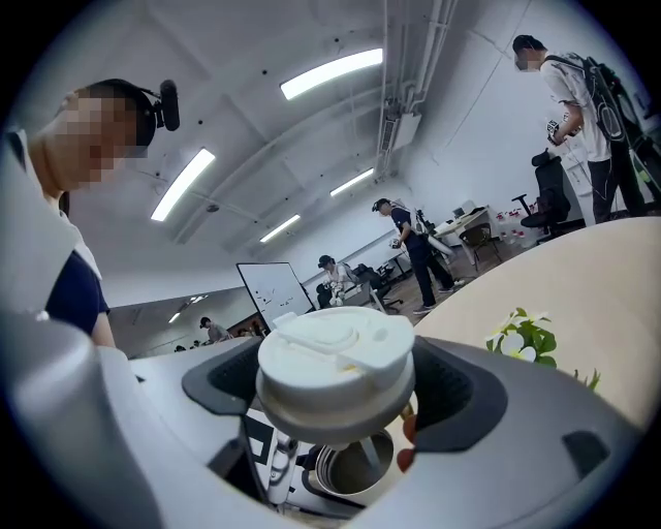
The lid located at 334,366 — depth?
0.08m
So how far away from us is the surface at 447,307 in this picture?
0.52m
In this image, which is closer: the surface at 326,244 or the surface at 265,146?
The surface at 265,146
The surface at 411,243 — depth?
1.99m
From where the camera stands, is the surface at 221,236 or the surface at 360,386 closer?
The surface at 360,386
